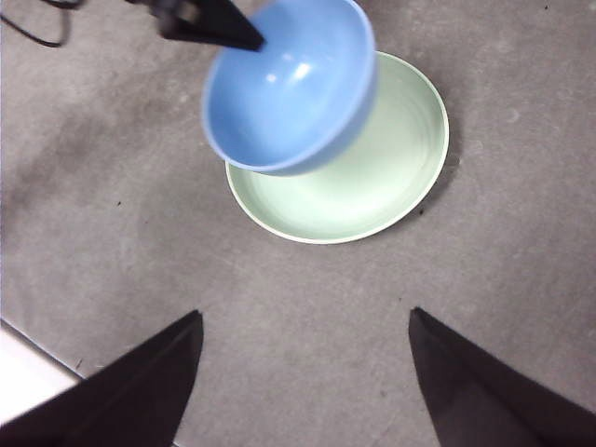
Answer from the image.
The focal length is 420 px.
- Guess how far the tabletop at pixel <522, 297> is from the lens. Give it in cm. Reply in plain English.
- The range from the camera to the tabletop at pixel <522, 297> is 31.1 centimetres.
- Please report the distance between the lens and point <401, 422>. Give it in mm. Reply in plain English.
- Point <401, 422> lies at roughly 299 millimetres from the camera.
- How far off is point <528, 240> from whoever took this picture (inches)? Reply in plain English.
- Point <528, 240> is at a depth of 12.8 inches.
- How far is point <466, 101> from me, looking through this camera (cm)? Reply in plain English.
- Point <466, 101> lies at roughly 38.5 centimetres from the camera.
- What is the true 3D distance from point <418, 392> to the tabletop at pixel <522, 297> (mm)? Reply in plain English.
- The distance from point <418, 392> to the tabletop at pixel <522, 297> is 104 millimetres.
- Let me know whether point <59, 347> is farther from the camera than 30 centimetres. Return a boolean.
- true
